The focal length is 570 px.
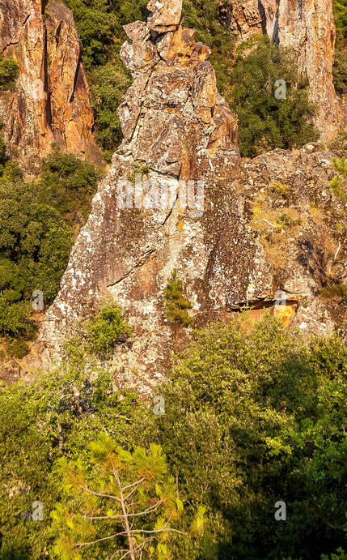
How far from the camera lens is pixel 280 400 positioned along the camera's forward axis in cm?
1731

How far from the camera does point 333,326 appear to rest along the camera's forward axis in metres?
21.5

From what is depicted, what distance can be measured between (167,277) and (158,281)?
0.43m

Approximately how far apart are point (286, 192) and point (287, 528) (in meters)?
14.0

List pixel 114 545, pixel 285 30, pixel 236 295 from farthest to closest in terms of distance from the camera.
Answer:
pixel 285 30 > pixel 236 295 > pixel 114 545

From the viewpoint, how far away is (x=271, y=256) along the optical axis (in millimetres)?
23016

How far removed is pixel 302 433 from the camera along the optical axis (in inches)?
617

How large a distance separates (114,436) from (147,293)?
6.39 meters

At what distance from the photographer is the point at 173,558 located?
14297 millimetres

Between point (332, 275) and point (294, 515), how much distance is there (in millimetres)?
10172

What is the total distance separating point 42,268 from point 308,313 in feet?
49.2

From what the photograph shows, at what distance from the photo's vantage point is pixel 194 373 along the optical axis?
740 inches

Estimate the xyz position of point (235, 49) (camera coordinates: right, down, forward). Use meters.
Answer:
(5.43, -20.19, 48.34)

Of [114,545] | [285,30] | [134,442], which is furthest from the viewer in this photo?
[285,30]

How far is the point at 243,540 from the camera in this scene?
15.0 metres

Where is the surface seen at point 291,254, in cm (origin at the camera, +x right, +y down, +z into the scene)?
(472, -109, 2289)

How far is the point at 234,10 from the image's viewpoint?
4935 centimetres

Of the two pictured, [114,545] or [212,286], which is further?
[212,286]

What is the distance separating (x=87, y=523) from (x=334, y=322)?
1188 centimetres

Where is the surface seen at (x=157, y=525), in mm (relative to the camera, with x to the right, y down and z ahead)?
(-368, 5357, 13044)

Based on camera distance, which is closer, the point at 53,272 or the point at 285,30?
the point at 53,272

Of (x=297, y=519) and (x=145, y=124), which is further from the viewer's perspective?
(x=145, y=124)

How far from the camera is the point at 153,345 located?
23.3 metres
